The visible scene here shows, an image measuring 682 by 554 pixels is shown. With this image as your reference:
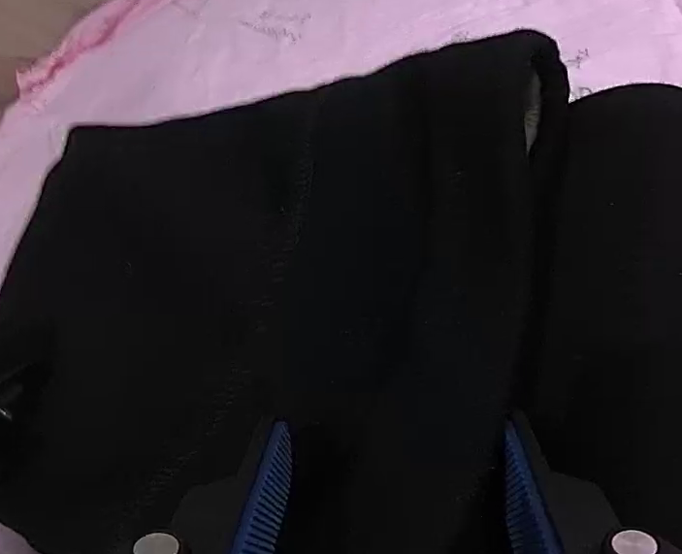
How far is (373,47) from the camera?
0.310 metres

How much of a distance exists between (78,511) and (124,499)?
2.5 centimetres

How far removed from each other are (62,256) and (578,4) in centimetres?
26.3

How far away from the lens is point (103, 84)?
0.614 metres

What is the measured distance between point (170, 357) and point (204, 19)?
17.15 inches

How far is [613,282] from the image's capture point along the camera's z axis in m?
0.129

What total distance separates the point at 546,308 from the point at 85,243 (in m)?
0.200

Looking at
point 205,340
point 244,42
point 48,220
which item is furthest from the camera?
point 244,42

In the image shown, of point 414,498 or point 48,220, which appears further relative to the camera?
point 48,220

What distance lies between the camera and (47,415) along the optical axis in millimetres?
210

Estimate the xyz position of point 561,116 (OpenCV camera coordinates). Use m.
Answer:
(0.062, -0.046, 0.156)

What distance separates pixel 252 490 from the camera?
0.095 metres

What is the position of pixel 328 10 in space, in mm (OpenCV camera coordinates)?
(-11, -179, 372)

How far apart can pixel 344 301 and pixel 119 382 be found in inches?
3.73

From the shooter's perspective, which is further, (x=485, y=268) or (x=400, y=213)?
(x=400, y=213)

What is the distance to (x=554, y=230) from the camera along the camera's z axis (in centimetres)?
14.3

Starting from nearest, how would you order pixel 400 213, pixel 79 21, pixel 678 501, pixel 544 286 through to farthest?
pixel 678 501 < pixel 544 286 < pixel 400 213 < pixel 79 21

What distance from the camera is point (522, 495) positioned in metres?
0.093

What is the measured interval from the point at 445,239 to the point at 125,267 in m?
0.135

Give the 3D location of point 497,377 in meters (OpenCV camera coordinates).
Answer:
(0.033, 0.022, 0.124)

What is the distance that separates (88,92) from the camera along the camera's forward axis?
0.634 m

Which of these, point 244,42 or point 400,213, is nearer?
point 400,213

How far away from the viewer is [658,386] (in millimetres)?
113
